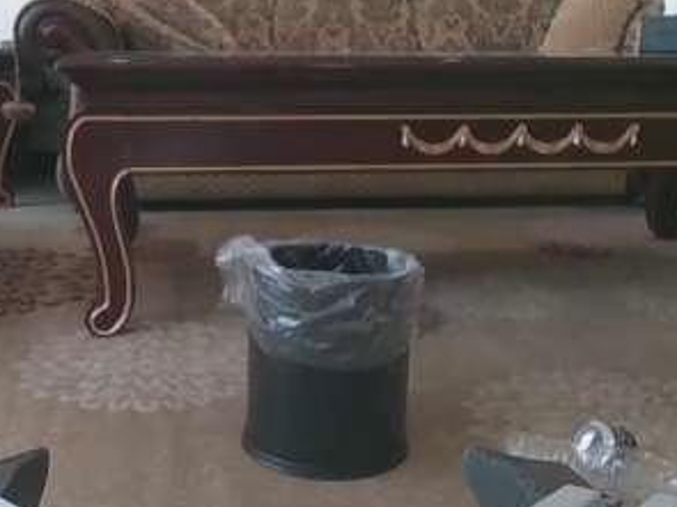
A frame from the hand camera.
The surface at (499, 147) and the surface at (441, 446) are 2.2 ft apart.
As far as I can tell, the surface at (538, 44) is 10.9 ft from the camera.
Along the camera's viewing axis, the surface at (432, 395) is 4.7 ft out.
Relative to the camera, the surface at (579, 182) sits at a depth of 9.7 ft.
